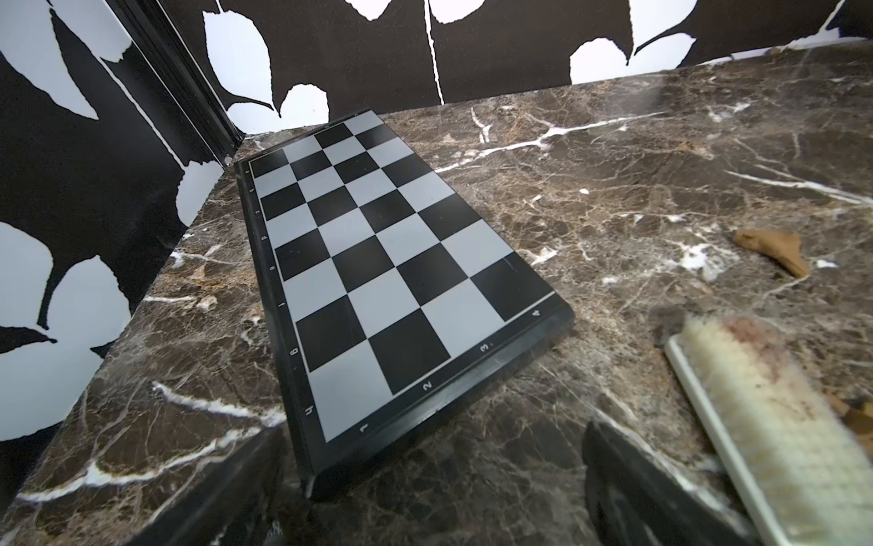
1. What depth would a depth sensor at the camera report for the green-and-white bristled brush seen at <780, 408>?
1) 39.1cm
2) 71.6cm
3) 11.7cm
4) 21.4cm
3
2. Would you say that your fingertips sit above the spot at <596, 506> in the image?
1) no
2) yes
2
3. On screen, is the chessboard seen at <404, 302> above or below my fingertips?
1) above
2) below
1
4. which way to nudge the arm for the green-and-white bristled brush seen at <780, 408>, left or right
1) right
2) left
1
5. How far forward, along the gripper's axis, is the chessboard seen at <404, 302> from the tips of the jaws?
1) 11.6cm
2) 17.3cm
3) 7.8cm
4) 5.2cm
3
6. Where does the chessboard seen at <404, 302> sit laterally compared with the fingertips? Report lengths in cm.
1.3cm to the left.
